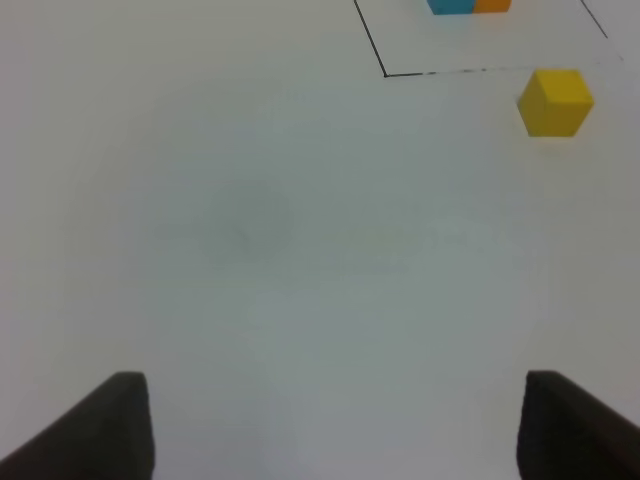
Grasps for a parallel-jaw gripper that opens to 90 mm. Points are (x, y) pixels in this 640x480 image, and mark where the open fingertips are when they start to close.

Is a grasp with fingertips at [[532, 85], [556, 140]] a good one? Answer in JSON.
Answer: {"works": true}

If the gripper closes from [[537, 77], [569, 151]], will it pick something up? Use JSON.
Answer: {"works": true}

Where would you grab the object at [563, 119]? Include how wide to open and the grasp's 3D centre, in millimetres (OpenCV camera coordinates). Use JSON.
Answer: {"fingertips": [[521, 86], [583, 137]], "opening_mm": 71, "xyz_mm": [190, -112, 515]}

